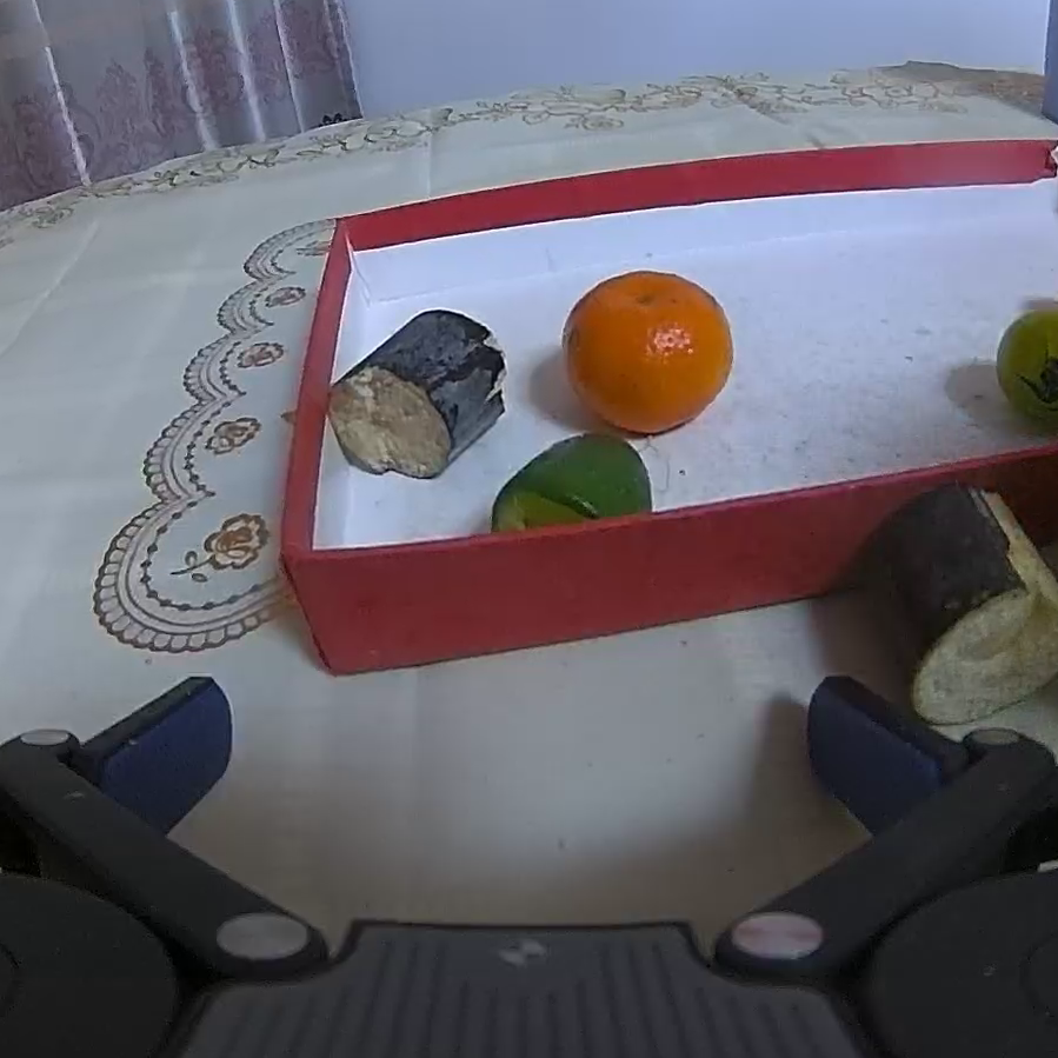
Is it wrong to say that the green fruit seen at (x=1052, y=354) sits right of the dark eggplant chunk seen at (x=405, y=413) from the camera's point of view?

No.

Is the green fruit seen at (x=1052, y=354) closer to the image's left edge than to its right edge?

No.

